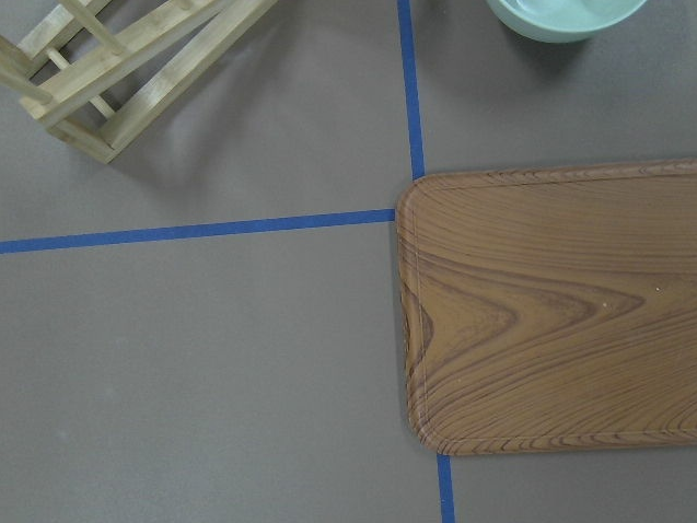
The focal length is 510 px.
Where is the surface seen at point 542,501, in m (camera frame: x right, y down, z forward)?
(0.150, 0.186, 0.392)

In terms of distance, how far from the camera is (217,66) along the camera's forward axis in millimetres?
428

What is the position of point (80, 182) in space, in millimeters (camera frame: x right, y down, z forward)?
(-225, -67, 427)

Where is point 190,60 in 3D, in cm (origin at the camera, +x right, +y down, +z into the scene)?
(-12.7, -16.2, 41.1)

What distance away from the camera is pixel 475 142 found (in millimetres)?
413

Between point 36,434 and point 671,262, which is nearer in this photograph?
point 671,262

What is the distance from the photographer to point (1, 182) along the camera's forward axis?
431 millimetres

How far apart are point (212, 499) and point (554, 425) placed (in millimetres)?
273

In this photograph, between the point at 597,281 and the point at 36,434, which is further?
the point at 36,434

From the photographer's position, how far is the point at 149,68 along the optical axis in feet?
1.40

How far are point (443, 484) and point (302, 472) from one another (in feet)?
0.36

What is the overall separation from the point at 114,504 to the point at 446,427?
274 mm

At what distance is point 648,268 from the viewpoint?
389 millimetres

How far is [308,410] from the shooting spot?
1.330 ft

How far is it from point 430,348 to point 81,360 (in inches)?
11.18

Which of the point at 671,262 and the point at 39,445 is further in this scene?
the point at 39,445

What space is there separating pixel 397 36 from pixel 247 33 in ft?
0.41

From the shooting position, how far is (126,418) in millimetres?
413

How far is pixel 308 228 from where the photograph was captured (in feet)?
1.36

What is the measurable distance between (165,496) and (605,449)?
1.144 feet

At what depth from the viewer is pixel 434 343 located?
39.3 cm
